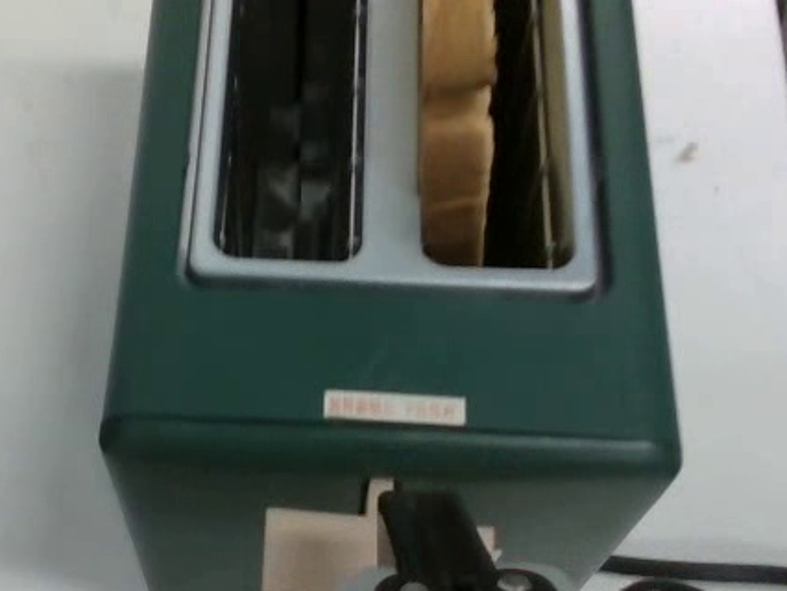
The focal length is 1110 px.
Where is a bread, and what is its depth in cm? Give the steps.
Pixel: (457, 109)
Endpoints: (418, 123), (492, 123)
Apparent size = 492 − 418 = 74 px
Real size ≈ 1.6 cm
Depth = focal length × real size / apparent size = 1110 × 1.6 / 74 = 24.0 cm
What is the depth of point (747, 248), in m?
0.45
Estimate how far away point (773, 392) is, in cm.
42.4
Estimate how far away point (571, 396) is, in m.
0.24
